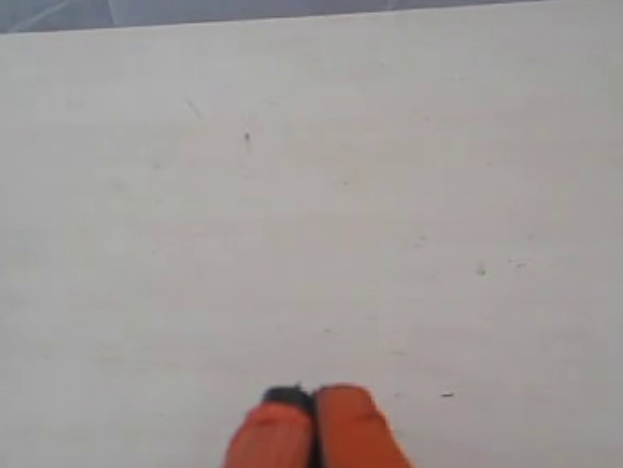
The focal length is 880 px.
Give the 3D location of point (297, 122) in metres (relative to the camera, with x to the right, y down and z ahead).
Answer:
(-0.009, -0.069, 0.542)

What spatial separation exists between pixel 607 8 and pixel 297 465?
2.023 feet

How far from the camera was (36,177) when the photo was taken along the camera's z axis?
1.694 feet

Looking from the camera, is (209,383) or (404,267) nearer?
(209,383)

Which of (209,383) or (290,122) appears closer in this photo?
(209,383)

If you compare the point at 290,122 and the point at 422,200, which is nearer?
the point at 422,200

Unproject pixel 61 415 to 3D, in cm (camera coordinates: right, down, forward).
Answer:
(-10.2, 7.4, 36.4)

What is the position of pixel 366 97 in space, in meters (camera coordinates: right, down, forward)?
(0.036, -0.088, 0.563)

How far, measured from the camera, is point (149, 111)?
0.570 m

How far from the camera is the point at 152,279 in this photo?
42.9cm

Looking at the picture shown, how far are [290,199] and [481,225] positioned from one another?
0.104 m

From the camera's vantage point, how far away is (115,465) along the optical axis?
0.340 m

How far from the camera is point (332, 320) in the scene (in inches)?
15.54

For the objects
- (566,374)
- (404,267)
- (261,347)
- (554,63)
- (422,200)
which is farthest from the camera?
(554,63)

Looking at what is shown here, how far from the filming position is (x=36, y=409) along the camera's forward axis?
368 mm

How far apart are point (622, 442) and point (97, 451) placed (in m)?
0.199

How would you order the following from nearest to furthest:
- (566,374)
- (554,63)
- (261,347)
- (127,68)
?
(566,374)
(261,347)
(554,63)
(127,68)

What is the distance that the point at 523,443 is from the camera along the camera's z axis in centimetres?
33.2

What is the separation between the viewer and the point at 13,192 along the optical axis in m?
0.506

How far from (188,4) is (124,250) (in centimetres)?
40.8

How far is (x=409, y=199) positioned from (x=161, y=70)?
241mm

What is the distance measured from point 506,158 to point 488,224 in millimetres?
63

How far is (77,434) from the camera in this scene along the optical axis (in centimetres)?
35.4
